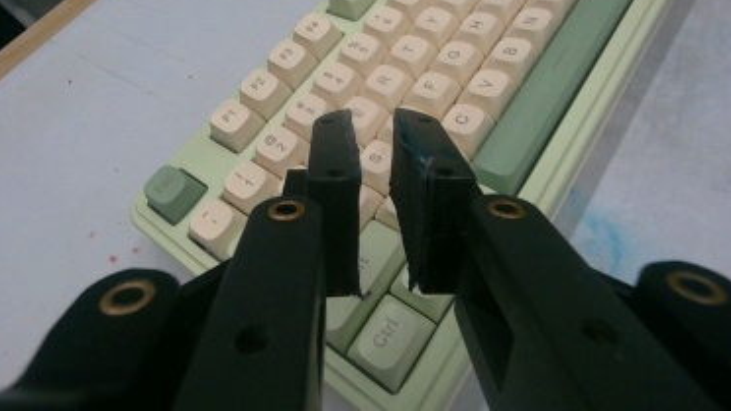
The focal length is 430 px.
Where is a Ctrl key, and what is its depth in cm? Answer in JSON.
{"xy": [388, 345], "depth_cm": 12.1}
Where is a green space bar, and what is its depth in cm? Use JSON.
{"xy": [519, 138], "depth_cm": 14.7}
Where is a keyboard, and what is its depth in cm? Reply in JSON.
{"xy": [486, 32], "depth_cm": 17.5}
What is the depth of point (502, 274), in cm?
6.5
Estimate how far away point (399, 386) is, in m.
0.121
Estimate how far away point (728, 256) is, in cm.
13.6
